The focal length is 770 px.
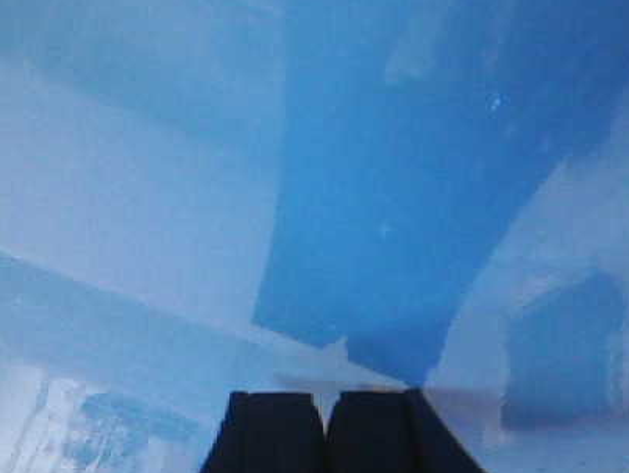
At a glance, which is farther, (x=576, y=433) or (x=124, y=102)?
(x=576, y=433)

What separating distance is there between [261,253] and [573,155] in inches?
1.76

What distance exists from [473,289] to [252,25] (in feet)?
0.158

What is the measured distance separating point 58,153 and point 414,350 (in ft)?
0.196

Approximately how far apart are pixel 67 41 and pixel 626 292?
7.2cm

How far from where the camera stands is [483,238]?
9.5cm

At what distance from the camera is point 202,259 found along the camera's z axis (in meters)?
0.112

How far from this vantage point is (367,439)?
0.097m

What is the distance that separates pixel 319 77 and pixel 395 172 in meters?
0.016

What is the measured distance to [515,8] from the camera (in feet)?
0.227

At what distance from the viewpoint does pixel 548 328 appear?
106 mm

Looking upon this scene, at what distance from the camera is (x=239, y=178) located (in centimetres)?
9.5

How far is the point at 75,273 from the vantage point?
12.3 cm

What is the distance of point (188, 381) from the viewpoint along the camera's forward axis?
0.504 feet

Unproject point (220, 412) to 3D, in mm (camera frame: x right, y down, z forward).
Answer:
(-20, 38, 166)

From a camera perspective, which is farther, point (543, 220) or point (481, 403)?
point (481, 403)

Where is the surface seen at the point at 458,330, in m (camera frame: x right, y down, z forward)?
(0.021, 0.014, 0.113)

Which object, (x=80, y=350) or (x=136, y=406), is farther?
(x=136, y=406)

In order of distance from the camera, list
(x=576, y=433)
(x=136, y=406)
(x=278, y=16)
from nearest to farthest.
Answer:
(x=278, y=16)
(x=576, y=433)
(x=136, y=406)

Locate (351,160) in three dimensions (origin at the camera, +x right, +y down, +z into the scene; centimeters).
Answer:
(0.4, -0.9, 8.9)

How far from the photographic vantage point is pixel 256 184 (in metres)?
0.095

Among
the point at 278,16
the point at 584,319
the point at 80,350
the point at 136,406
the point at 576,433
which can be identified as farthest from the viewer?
the point at 136,406

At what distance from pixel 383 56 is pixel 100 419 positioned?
0.150 metres
